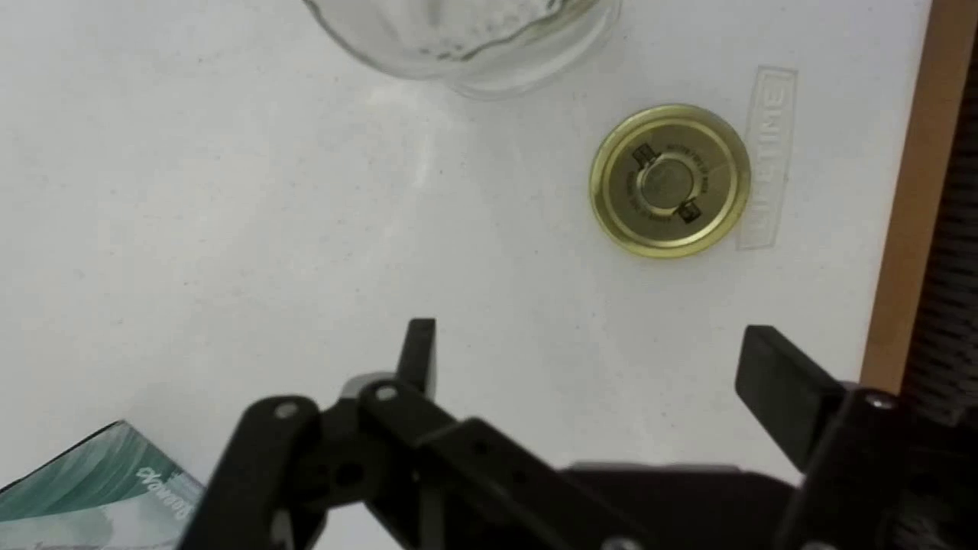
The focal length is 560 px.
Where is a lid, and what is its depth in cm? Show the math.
Pixel: (670, 170)
Opposite edges: (591, 181), (749, 181)
Size in the image = 749 − 591 = 158 px
True size ≈ 6.6 cm
Distance from the camera = focal length × true size / size in the image = 560 × 6.6 / 158 = 23.4 cm
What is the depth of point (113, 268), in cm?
30.9
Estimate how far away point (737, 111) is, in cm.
23.6
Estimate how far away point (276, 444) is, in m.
0.096
